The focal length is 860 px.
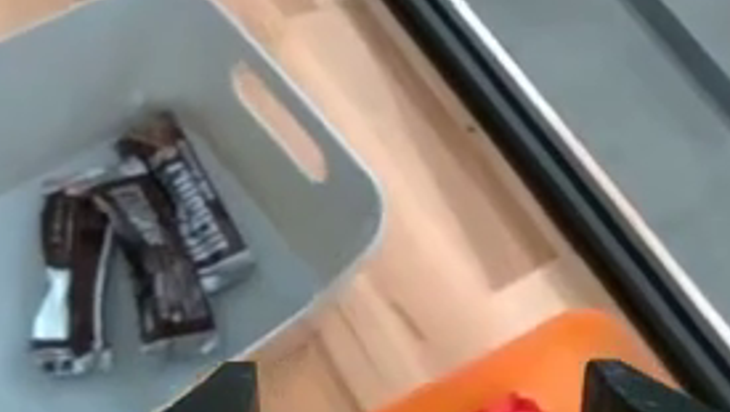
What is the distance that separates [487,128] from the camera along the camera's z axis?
0.423 metres

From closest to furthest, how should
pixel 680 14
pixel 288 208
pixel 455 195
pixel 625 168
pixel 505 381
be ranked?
1. pixel 505 381
2. pixel 288 208
3. pixel 455 195
4. pixel 625 168
5. pixel 680 14

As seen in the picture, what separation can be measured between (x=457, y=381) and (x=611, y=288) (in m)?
0.132

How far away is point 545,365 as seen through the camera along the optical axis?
318 millimetres

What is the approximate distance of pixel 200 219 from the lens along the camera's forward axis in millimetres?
345

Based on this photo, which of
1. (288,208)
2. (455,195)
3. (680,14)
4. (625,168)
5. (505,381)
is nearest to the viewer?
(505,381)

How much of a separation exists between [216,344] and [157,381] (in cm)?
2.6

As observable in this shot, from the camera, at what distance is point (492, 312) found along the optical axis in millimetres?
374

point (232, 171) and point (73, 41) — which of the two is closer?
point (73, 41)

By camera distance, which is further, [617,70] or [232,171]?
[617,70]

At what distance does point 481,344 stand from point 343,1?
193 mm

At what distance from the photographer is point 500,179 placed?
412mm

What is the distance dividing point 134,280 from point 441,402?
0.131 metres

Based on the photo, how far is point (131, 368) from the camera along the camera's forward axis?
0.327 metres

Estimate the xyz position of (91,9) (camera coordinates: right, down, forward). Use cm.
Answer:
(-9.9, -7.1, 31.7)

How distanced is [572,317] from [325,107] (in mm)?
166

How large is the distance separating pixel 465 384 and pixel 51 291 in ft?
0.524

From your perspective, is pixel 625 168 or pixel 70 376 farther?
pixel 625 168

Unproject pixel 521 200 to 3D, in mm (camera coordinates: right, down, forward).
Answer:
(74, -2, 408)

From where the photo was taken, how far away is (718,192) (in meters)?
1.586

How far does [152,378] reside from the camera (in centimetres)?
32.7

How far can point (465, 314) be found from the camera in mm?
371

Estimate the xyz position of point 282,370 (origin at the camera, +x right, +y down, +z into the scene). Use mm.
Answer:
(-33, 66, 342)
